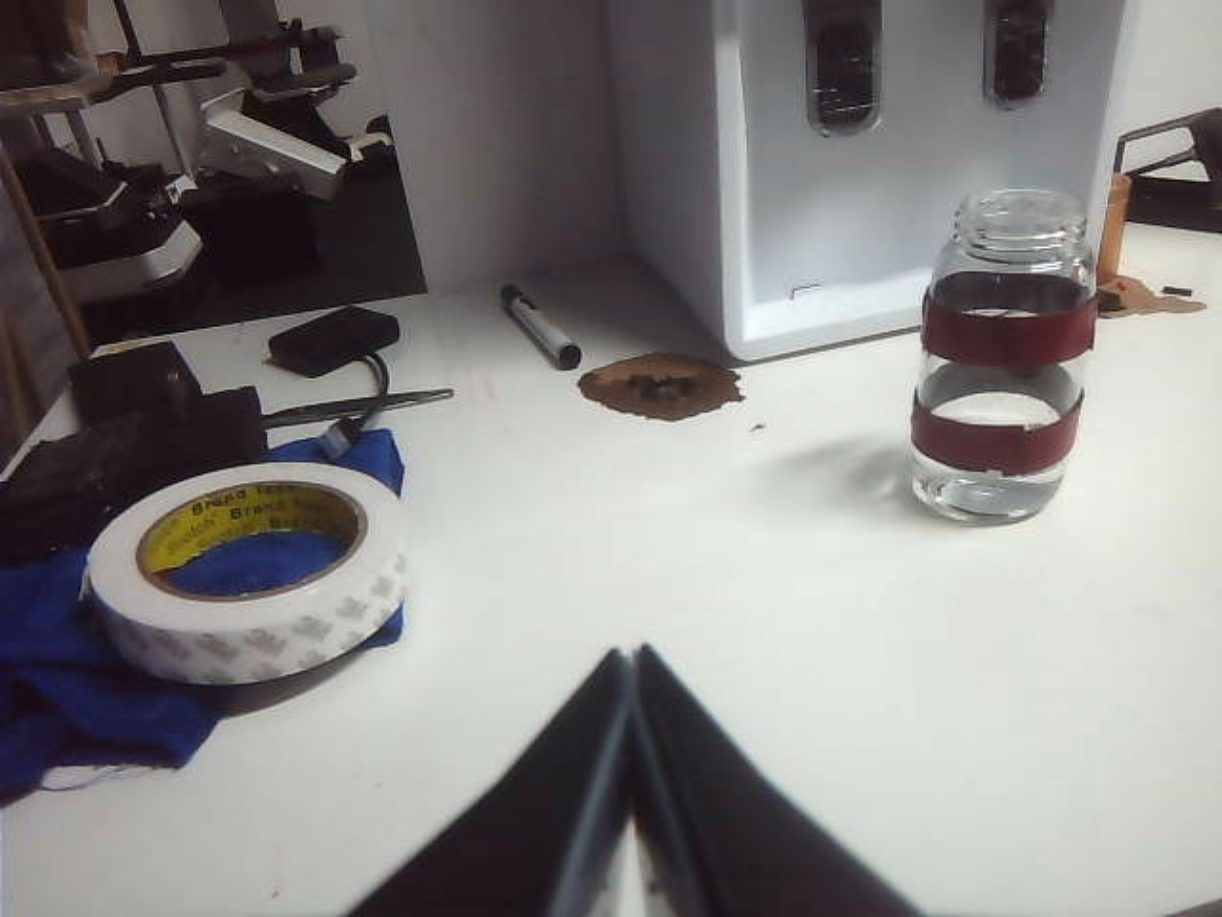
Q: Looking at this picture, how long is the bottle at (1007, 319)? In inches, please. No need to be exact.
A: Approximately 5 inches
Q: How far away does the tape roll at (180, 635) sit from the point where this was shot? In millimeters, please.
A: Approximately 299 millimeters
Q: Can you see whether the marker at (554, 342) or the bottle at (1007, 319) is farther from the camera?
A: The marker
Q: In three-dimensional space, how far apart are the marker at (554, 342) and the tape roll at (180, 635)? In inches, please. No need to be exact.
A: Approximately 13 inches
